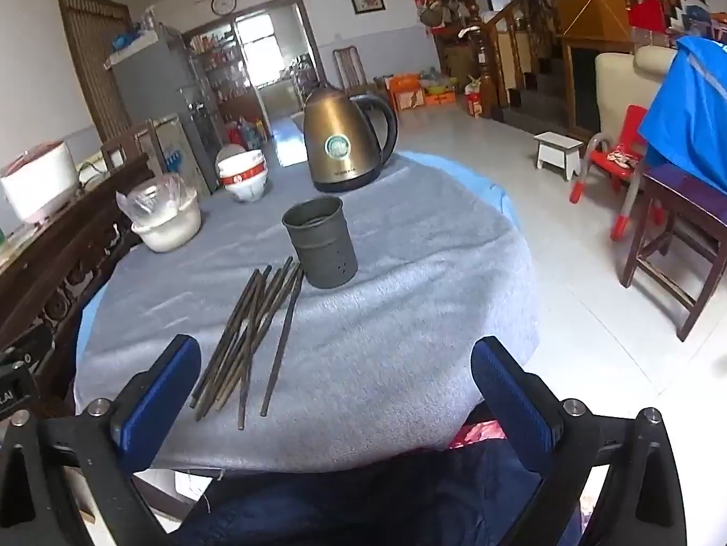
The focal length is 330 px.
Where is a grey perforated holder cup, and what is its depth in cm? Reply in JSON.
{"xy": [317, 227], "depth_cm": 36.2}
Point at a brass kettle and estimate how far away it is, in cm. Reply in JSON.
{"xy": [347, 157], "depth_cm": 62.5}
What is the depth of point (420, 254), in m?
0.42
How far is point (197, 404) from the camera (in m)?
0.29
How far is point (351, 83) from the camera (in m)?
4.36
